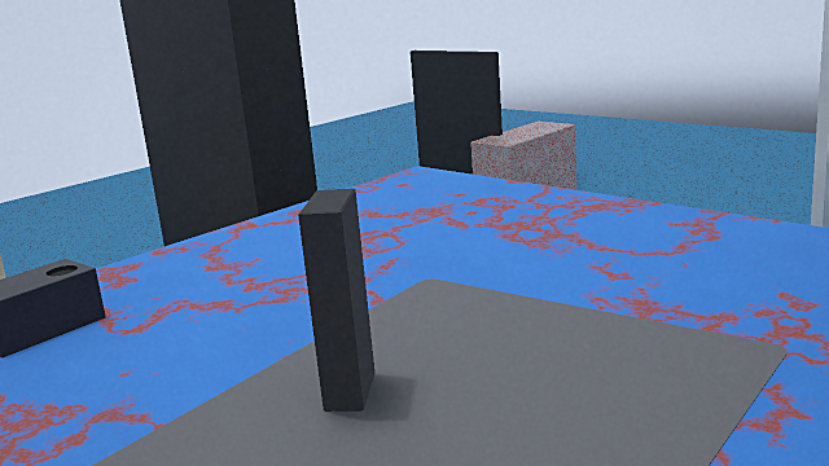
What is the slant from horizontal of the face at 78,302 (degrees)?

90°

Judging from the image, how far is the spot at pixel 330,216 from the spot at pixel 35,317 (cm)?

25.1 cm

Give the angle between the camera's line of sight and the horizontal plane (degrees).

18°

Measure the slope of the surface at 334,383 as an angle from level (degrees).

90°

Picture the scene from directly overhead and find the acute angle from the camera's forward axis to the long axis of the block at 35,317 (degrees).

42°

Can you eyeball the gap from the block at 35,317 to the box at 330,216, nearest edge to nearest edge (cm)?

19.8 cm

